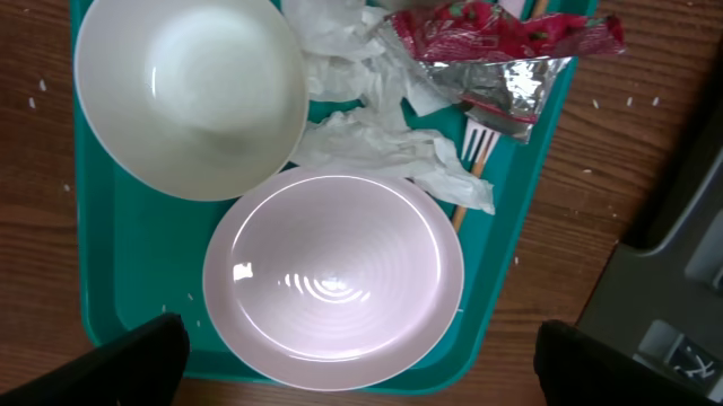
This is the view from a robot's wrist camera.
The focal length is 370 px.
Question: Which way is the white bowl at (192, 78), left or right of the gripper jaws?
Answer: Left.

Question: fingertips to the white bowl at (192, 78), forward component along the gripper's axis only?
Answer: About 16.8 centimetres.

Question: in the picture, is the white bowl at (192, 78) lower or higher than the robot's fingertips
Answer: Higher.

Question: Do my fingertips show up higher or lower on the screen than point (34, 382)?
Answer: Higher.

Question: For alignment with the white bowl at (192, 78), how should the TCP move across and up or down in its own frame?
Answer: 10.5 centimetres left and 4.3 centimetres up.

